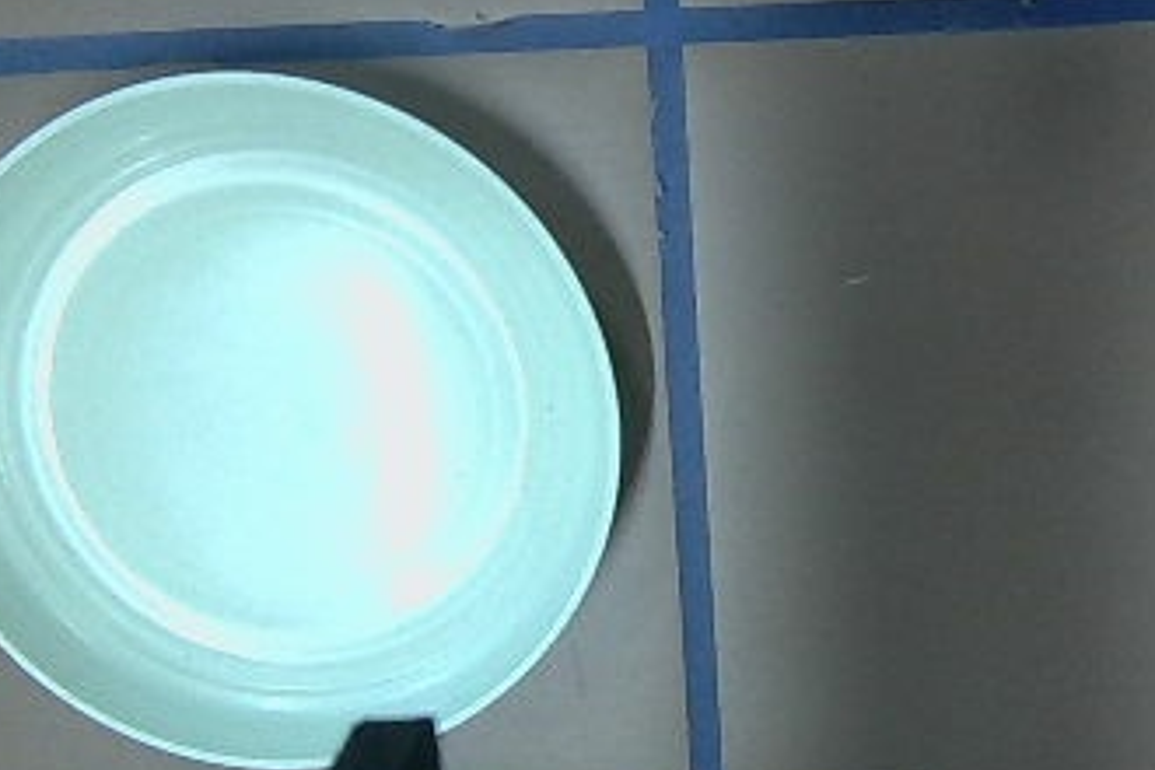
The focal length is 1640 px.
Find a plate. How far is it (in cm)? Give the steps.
Pixel: (260, 404)
Endpoints: (259, 75), (259, 764)
Size in the image = 764 - 75 = 689 px
True size ≈ 20.0 cm
Depth = focal length * true size / size in the image = 1640 * 20.0 / 689 = 47.6 cm
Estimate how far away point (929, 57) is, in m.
0.455
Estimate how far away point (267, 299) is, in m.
0.464
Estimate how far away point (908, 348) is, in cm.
47.5
